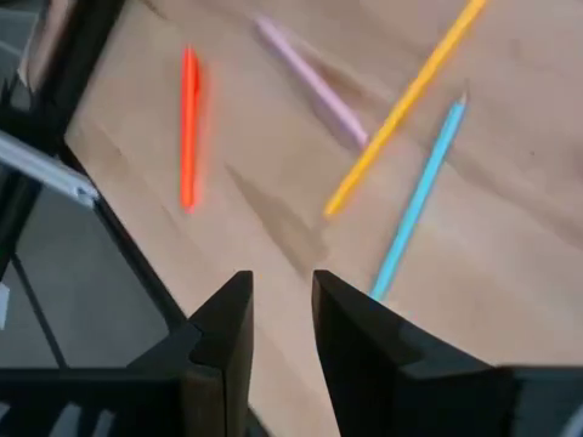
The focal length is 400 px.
If a finger tracing straight across the picture must touch the orange pencil at [190, 89] before the yellow pencil at [395, 119], does it start from the left or right? -> left
If the gripper were directly over the yellow pencil at [395, 119] but should be over the orange pencil at [190, 89], which way should it shift to correct the error, left or right? -> left
